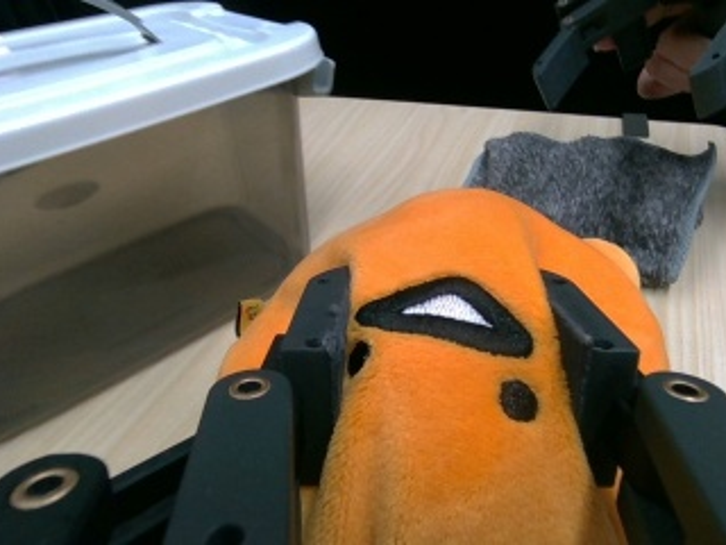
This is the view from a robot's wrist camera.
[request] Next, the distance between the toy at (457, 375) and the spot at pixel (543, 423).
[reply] 1.5 cm
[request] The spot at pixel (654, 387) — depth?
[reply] 6.9 cm
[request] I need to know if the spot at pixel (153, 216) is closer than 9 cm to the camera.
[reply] No
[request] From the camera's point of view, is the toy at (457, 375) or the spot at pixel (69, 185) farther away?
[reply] The spot at pixel (69, 185)
